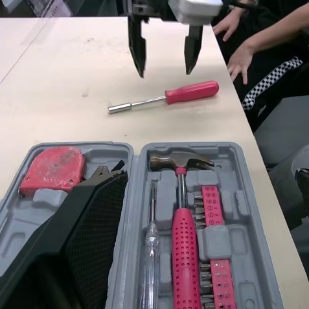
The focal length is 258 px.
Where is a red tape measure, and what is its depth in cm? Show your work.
Location: (50, 169)
Edge pixels: (26, 172), (84, 166)
Size in the image = √((84 - 26)² + (172 - 166)²) = 58 px
Physical size ≈ 5.8 cm
Depth = focal length · physical size / size in the image = 258 · 5.8 / 58 = 25.8 cm
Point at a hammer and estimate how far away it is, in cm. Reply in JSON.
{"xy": [181, 214], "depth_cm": 23.9}
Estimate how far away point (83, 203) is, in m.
0.068
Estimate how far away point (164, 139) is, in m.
0.340
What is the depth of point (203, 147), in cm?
30.2
